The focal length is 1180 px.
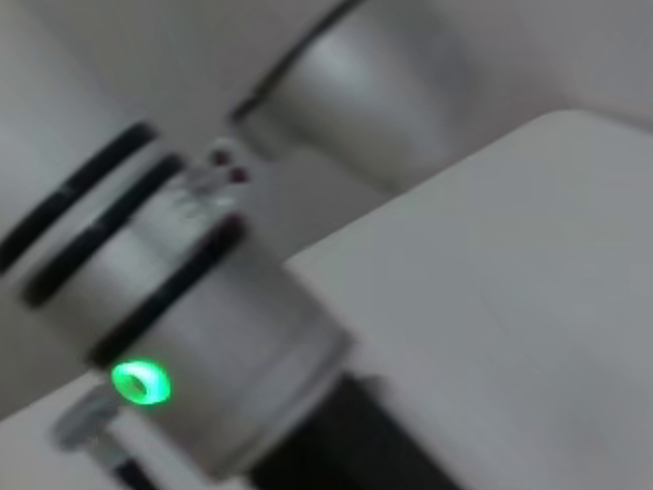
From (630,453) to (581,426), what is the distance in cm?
3.2

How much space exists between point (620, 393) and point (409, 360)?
0.130 meters

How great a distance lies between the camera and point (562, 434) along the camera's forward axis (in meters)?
0.572

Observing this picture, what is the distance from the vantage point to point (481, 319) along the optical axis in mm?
674

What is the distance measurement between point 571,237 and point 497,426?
166mm

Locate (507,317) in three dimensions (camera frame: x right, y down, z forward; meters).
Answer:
(0.102, 0.041, 0.667)

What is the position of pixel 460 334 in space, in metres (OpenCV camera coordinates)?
(0.076, 0.051, 0.670)

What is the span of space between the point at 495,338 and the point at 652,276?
93 millimetres

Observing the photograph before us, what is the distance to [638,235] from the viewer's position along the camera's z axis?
691mm

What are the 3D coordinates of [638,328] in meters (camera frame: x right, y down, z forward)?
(0.163, 0.044, 0.618)

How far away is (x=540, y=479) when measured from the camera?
0.553 meters

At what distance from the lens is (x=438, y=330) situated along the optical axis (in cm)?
68.1

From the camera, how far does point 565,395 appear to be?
1.948 feet

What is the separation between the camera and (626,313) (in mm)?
633

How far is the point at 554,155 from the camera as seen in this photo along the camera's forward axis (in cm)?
80.9

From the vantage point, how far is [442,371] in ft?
2.125
